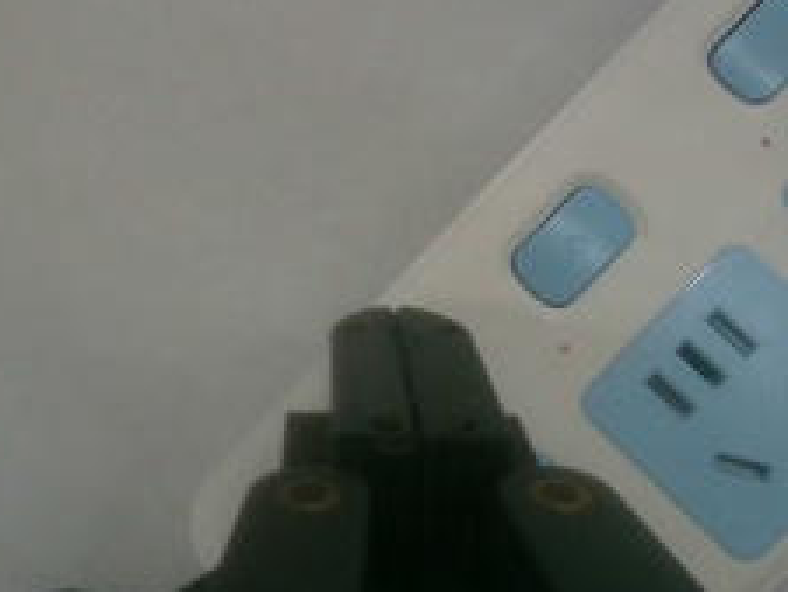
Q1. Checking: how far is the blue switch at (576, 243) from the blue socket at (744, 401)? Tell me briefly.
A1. Straight line: 33 mm.

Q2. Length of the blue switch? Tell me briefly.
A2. Best guess, 18 mm.

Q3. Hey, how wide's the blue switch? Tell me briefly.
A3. 11 mm or so.

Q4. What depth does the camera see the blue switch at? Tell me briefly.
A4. Roughly 113 mm.

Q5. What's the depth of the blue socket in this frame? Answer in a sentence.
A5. It's 110 mm away.

